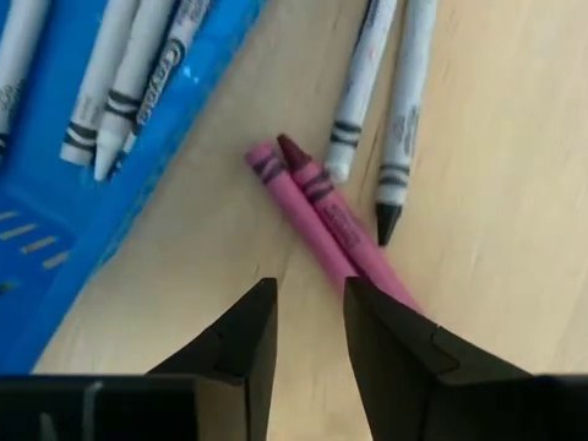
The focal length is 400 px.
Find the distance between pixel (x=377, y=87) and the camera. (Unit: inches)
approximately 4.8 in
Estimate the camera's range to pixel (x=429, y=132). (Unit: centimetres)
approximately 12.5 cm
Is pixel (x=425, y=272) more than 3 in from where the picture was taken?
yes
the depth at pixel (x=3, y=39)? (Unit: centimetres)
approximately 11.0 cm
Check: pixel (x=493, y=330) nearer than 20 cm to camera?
yes
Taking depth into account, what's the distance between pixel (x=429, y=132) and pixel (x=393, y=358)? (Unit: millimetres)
approximately 77 mm
